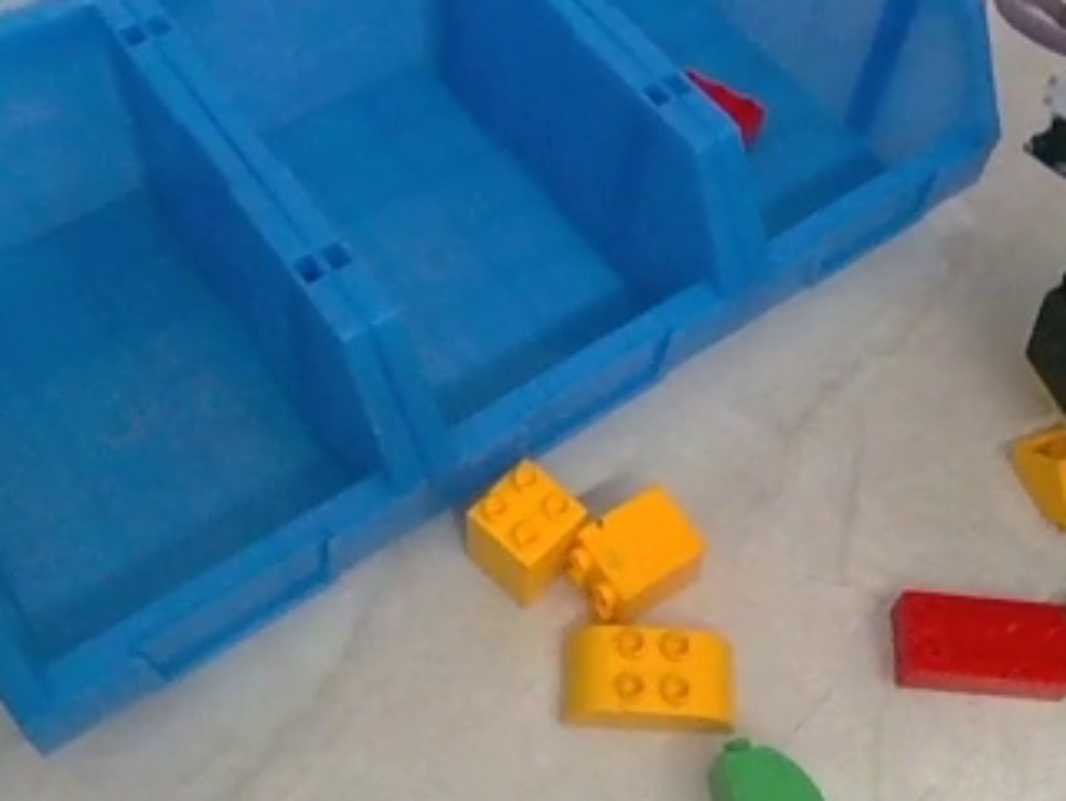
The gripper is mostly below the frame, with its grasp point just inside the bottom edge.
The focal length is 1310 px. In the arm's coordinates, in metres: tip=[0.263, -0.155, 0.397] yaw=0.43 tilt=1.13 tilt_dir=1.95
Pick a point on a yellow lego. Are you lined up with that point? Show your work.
Yellow lego: at (633, 676)
Where the gripper would land if it went straight down: below the image
Gap right in the image: about 0.046 m
Gap up in the image: about 0.147 m
Image right, in the arm's axes = (cos(yaw), sin(yaw)) = (cos(0.43), sin(0.43)) = (0.909, 0.417)
Image up, in the arm's axes = (-sin(yaw), cos(yaw)) = (-0.417, 0.909)
Move = gap right * image right + gap up * image up = 0.046 * (0.909, 0.417) + 0.147 * (-0.417, 0.909) = (-0.019, 0.153) m
Goal = tip + move = (0.263, -0.155) + (-0.019, 0.153) = (0.244, -0.002) m
Distance to move = sqrt((-0.019)^2 + 0.153^2) = 0.154 m
Lined up (within 0.02 m)? 0.154 >= 0.02, so no
